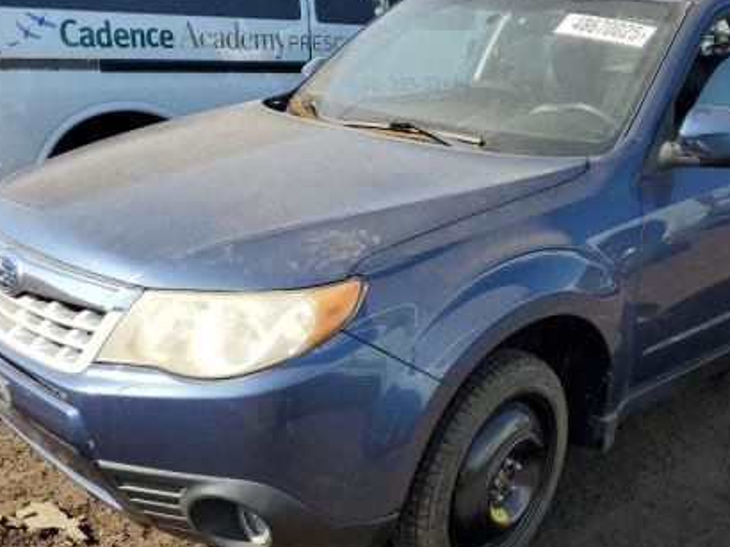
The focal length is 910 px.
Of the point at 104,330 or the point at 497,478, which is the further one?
the point at 497,478

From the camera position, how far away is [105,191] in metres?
2.67

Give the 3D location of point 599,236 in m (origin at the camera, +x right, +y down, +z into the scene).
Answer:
(0.69, -0.11, 2.67)

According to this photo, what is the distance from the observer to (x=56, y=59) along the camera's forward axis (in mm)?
5057

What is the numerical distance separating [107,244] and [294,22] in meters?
4.04

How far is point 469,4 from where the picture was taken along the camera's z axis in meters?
3.68

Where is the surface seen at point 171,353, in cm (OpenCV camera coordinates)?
(-44, 18, 213)

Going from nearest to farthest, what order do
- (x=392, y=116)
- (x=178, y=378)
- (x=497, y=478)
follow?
1. (x=178, y=378)
2. (x=497, y=478)
3. (x=392, y=116)

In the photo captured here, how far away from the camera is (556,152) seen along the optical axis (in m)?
2.85

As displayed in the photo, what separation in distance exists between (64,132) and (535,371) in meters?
3.45

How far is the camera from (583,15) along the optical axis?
129 inches

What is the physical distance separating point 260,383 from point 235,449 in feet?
0.53

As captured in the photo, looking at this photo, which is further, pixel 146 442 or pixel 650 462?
pixel 650 462

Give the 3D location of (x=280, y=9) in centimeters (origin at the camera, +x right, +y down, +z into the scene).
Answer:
(-54, -171, 600)

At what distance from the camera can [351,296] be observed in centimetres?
214

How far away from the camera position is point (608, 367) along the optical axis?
9.27 ft

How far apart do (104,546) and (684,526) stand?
1.90 m

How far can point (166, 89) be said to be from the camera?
215 inches

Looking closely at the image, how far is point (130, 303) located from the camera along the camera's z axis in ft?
7.18

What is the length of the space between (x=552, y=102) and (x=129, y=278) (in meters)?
1.59

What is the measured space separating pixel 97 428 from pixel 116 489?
0.19m

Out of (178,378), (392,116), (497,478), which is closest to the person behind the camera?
(178,378)

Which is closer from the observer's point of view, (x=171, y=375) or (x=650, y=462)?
(x=171, y=375)
